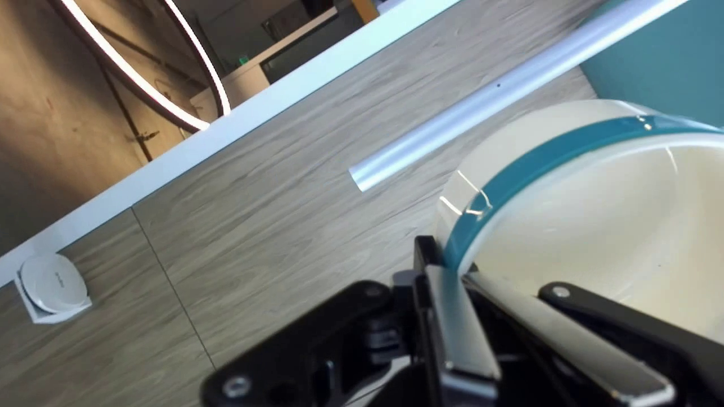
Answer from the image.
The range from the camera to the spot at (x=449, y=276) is 5.0 in.
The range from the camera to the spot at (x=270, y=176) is 60.9 in.
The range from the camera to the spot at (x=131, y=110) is 150.7 in.
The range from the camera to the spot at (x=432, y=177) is 58.1 in.
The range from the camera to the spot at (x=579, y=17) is 56.0 in.
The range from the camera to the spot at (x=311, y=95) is 60.0 in.
